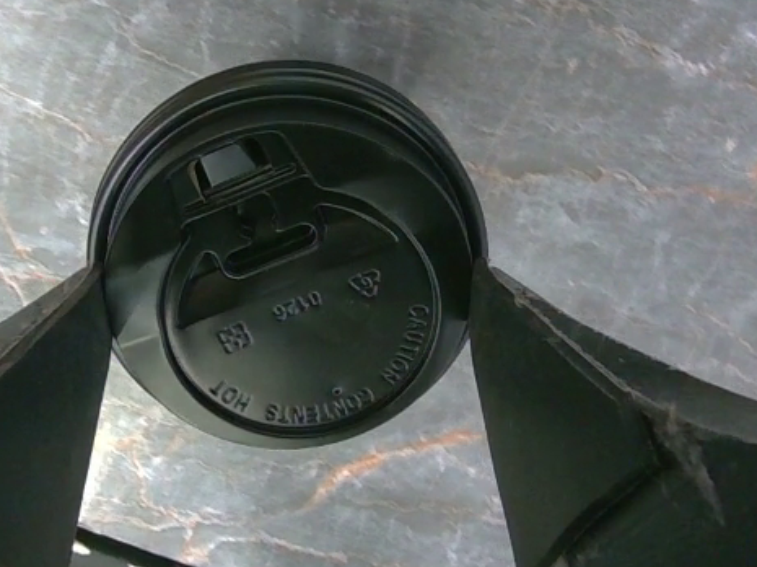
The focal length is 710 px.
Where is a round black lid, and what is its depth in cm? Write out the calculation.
Position in the image: (285, 245)
Endpoints: (238, 69), (342, 438)
Size in pixels = √((342 − 238)² + (438 − 69)²) = 383 px
True size ≈ 8.2 cm
Depth = focal length × true size / size in pixels = 710 × 8.2 / 383 = 15.2 cm
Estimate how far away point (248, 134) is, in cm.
13.4
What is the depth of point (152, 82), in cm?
23.4
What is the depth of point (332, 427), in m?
0.153
